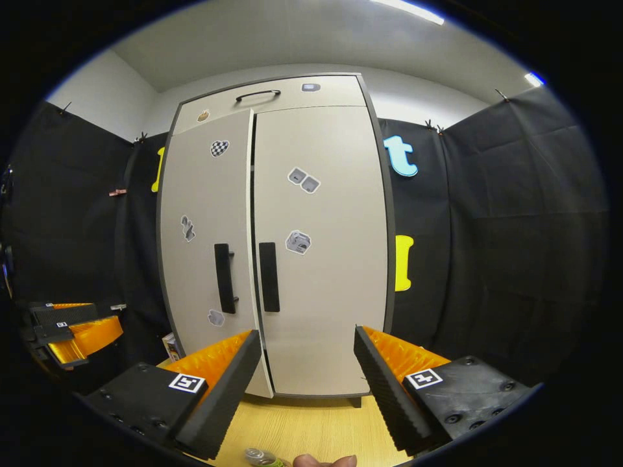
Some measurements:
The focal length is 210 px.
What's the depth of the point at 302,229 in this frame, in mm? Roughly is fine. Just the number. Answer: 376
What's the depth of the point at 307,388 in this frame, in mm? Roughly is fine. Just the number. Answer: 371
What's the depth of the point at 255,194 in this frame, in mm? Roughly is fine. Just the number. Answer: 383
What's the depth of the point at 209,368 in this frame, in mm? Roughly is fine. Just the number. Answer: 81
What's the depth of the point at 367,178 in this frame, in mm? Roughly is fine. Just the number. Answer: 375
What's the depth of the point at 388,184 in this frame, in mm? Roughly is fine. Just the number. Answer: 372
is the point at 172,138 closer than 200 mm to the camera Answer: no
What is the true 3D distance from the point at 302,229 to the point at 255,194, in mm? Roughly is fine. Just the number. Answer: 120
